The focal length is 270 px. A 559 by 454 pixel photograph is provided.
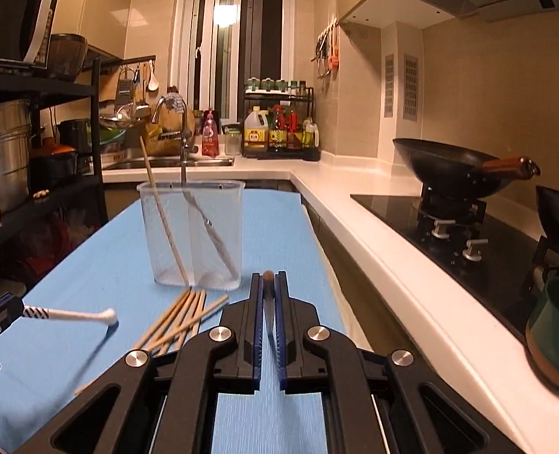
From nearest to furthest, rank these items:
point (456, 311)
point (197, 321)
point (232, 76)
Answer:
point (456, 311) < point (197, 321) < point (232, 76)

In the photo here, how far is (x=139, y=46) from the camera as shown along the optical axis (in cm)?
123.1

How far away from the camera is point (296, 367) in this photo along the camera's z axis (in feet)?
0.233

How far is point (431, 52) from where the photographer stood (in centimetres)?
84.7

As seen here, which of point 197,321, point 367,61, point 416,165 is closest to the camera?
point 197,321

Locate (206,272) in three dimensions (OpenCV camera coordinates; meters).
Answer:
(-0.107, 0.068, 0.388)

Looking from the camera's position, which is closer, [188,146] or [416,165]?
[416,165]

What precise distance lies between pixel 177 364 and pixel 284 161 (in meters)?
1.300

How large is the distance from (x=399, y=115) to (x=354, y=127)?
22.5 cm

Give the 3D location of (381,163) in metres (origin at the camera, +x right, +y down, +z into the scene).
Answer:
(0.476, -0.292, 1.176)

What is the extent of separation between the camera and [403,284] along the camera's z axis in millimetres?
318

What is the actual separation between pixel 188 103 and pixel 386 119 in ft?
3.893

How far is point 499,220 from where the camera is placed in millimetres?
573

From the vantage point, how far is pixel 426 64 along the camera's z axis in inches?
35.45

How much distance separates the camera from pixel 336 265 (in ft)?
1.854

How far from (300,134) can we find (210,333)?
4.834ft

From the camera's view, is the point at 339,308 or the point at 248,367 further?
the point at 339,308

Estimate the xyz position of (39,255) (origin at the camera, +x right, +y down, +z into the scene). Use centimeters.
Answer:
(-80.1, 10.9, 63.9)

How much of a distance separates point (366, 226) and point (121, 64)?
5.579 ft

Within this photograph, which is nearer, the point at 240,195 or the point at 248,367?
the point at 248,367

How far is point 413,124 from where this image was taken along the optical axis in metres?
1.029

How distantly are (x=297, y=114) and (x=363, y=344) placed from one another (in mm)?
1405

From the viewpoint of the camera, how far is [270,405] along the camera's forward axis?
0.215 meters
